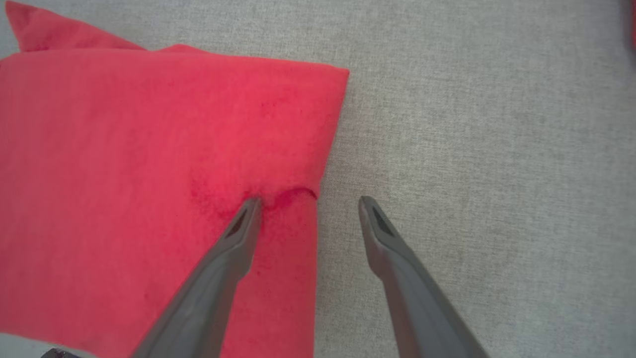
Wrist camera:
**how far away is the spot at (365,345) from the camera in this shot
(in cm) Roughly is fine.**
13 cm

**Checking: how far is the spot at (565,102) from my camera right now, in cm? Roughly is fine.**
13 cm

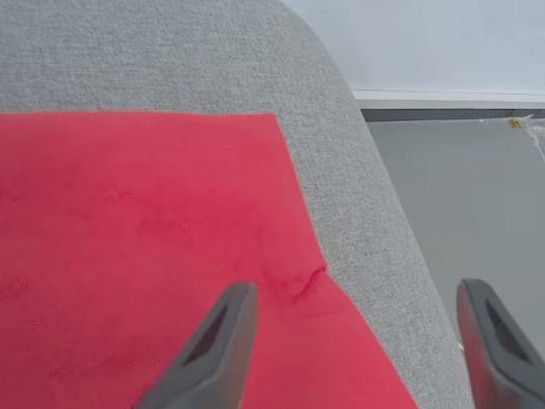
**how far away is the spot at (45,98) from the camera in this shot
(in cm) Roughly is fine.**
22 cm

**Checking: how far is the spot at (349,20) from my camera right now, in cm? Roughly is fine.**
52 cm

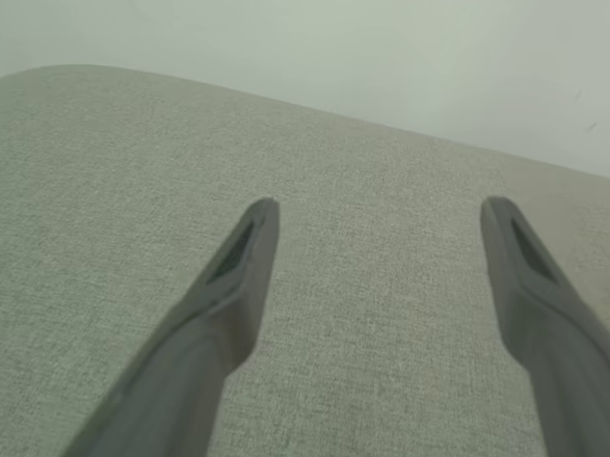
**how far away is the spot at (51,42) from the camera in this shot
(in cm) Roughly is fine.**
65 cm

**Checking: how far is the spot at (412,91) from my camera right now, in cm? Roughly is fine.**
60 cm

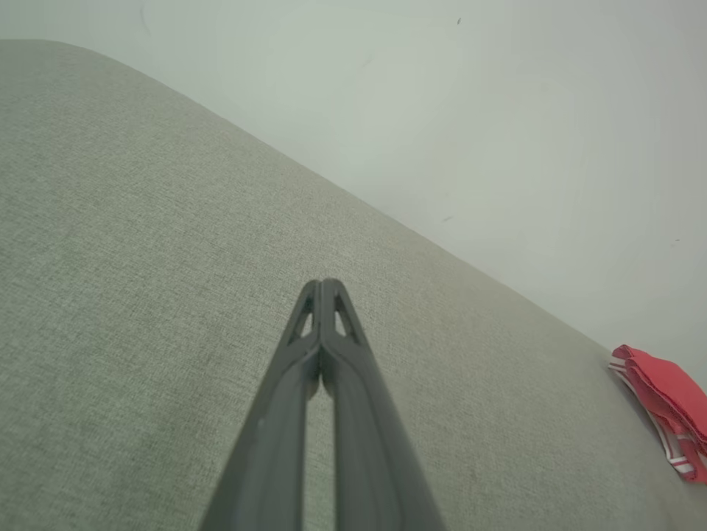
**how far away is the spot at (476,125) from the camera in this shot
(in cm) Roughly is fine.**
59 cm

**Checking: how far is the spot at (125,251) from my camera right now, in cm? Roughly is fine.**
19 cm

